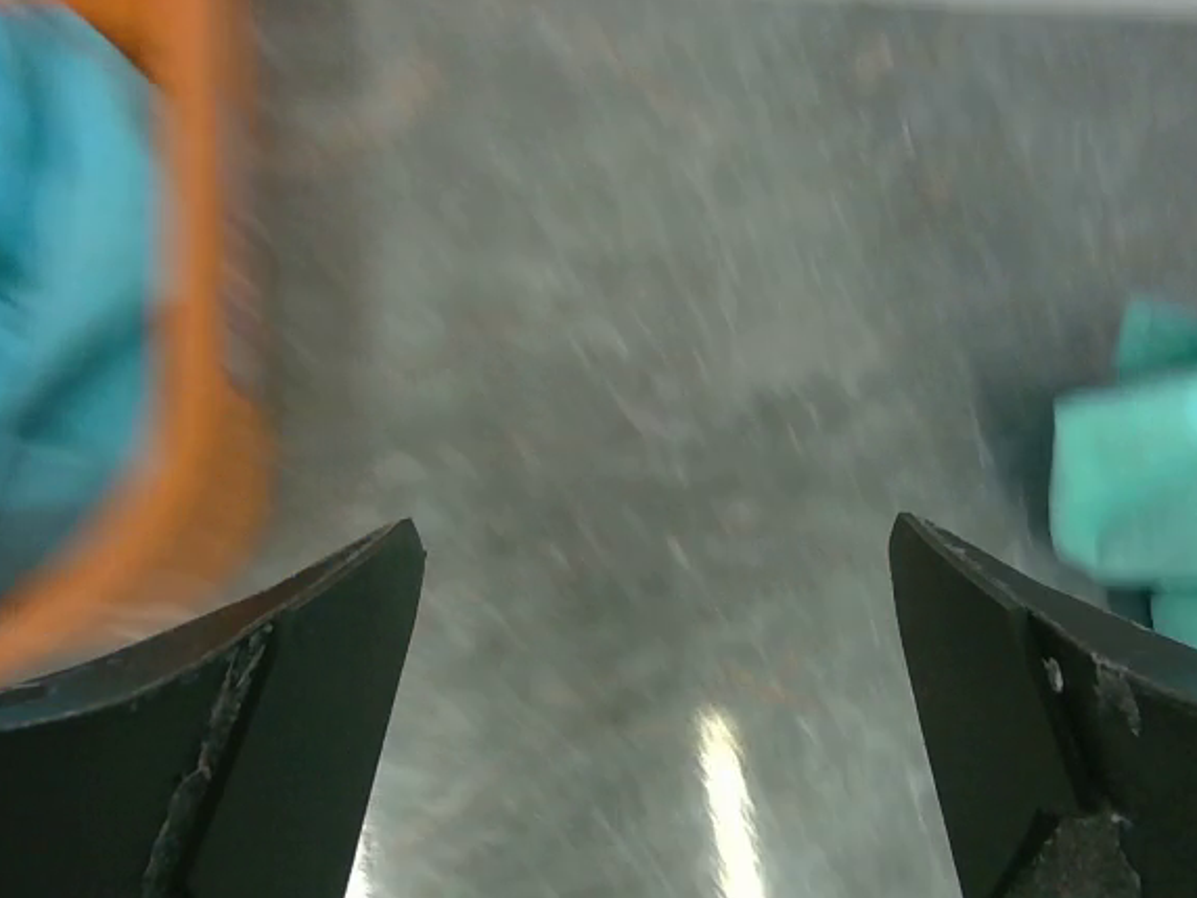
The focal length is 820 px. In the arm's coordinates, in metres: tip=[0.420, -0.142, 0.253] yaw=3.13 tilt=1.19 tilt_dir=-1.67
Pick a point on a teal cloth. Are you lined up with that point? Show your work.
Teal cloth: at (68, 143)
Where the gripper would land if it went straight down: (549, 630)
Gap right in the image ≈ -0.186 m
Gap up in the image ≈ 0.163 m
Image right, in the arm's axes = (cos(yaw), sin(yaw)) = (cos(3.13), sin(3.13)) = (-1.000, 0.012)
Image up, in the arm's axes = (-sin(yaw), cos(yaw)) = (-0.012, -1.000)
Move = gap right × image right + gap up × image up = -0.186 × (-1.000, 0.012) + 0.163 × (-0.012, -1.000) = (0.184, -0.165) m
Goal = tip + move = (0.420, -0.142) + (0.184, -0.165) = (0.604, -0.307) m
Length of the move = √(0.184² + (-0.165)²) = 0.247 m
Lined up (within 0.02 m)? 0.247 ≥ 0.02, so no
